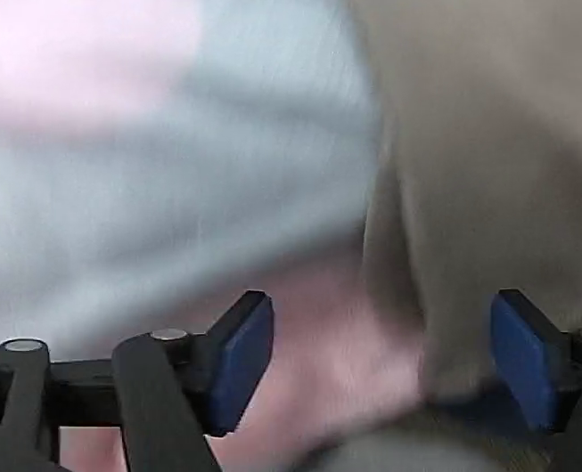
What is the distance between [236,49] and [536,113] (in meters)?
0.077

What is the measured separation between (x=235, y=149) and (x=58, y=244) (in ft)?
0.175

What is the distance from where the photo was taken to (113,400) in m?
0.092

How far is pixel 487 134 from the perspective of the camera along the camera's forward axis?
0.526 ft

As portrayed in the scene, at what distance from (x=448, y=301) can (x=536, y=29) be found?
0.252 ft

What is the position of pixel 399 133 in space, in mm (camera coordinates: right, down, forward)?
(26, -25, 160)

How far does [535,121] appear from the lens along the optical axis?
15.9cm

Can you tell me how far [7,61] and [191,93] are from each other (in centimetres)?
5.4

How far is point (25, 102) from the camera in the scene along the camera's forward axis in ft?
0.541

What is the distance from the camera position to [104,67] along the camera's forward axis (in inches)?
6.44

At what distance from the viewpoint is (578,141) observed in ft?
0.532

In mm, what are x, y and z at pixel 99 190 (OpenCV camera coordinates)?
(-50, -11, 167)

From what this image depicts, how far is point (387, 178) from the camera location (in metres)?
0.167

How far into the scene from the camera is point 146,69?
16.3 centimetres

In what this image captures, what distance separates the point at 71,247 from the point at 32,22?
0.061m

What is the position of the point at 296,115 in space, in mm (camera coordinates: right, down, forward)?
(1, -30, 164)

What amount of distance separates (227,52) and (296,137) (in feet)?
0.091

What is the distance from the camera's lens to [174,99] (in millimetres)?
163
